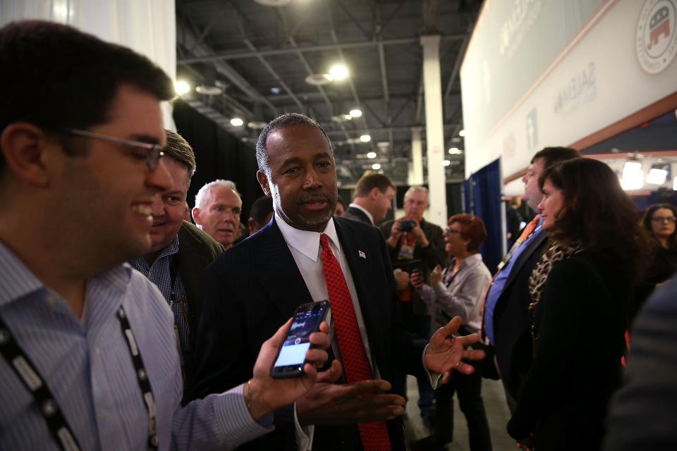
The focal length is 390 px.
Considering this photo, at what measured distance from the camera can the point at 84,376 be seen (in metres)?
0.73

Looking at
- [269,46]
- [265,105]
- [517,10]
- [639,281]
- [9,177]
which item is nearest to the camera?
[9,177]

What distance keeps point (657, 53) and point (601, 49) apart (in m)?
0.66

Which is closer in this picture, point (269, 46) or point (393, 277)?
point (393, 277)

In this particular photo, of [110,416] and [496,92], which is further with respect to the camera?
[496,92]

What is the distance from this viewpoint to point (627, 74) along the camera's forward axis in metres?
2.55

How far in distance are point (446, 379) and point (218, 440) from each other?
0.82 m

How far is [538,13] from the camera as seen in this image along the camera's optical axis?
12.3 feet

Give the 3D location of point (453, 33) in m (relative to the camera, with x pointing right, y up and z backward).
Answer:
(2.60, 4.37, -8.89)

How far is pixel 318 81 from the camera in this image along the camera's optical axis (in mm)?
8617

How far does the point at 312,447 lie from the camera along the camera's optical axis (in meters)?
1.29

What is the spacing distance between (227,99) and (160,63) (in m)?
12.1

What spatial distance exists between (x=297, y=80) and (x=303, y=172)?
39.2 ft

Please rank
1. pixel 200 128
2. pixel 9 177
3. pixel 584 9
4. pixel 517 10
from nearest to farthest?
1. pixel 9 177
2. pixel 584 9
3. pixel 517 10
4. pixel 200 128

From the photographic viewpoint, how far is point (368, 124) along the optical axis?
17906mm

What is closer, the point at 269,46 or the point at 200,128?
the point at 200,128

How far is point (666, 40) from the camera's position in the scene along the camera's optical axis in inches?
84.7

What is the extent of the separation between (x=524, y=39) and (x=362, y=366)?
421 cm

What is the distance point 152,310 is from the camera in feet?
3.21

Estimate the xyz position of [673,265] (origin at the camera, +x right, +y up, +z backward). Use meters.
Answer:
(2.52, -0.30, -2.94)

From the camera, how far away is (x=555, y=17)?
3455mm

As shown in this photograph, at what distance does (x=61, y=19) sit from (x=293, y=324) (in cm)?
150

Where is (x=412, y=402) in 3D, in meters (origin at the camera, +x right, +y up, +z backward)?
(0.77, -1.85, -4.07)
